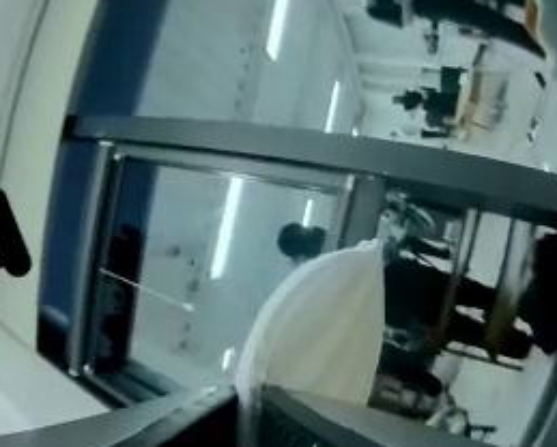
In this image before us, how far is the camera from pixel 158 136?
2.831 feet

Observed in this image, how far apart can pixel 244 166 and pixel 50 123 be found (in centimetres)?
80.5

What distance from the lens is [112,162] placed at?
953mm

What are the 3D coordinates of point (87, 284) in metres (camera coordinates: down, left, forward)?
(0.201, 0.625, 0.950)

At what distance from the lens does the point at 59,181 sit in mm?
1018

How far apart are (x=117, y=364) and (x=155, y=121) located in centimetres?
83.5

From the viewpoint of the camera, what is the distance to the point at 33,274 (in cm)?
100.2

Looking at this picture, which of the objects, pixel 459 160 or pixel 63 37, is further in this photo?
pixel 63 37

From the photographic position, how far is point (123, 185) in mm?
972

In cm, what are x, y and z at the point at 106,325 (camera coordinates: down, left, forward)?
(35.0, 58.4, 99.0)

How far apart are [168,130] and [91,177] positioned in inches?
13.73

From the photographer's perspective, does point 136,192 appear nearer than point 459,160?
No

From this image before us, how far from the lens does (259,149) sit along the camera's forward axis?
2.484 feet

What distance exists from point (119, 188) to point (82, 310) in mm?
434

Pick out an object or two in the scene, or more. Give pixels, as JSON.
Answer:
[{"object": "slipper", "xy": [321, 323]}]

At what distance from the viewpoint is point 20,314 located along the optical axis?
1040 millimetres

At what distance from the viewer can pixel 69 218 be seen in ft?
3.336

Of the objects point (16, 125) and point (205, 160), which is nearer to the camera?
point (205, 160)
